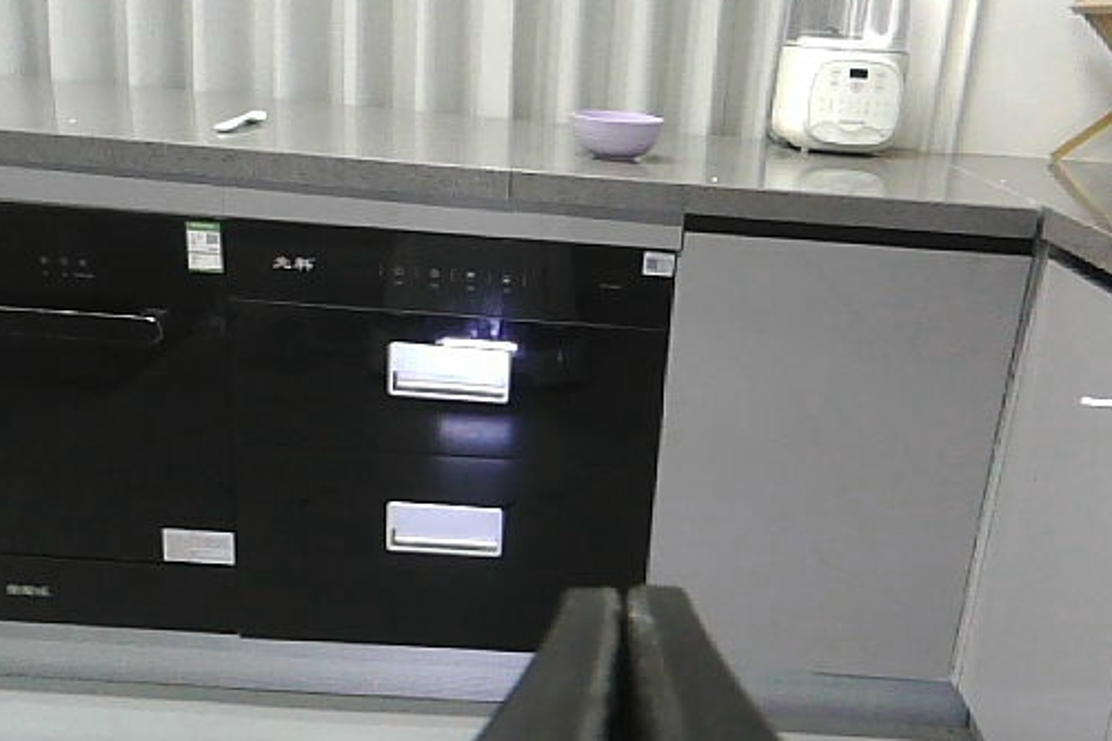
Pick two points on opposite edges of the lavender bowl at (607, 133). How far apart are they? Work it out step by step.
Physical size ≈ 11.4 cm
Edges: (575, 132), (657, 137)
Size in pixels = √((657 - 575)² + (137 - 132)²) = 82 px
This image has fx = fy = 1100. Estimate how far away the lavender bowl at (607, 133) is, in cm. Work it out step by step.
Depth = focal length × physical size / size in pixels = 1100 × 11.4 / 82 = 152.9 cm
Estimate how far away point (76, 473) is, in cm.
154.5
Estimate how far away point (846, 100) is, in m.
1.784
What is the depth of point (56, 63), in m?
1.987
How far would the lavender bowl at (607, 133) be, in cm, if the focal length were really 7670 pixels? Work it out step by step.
Depth = focal length × physical size / size in pixels = 7670 × 11.4 / 82 = 1066.3 cm
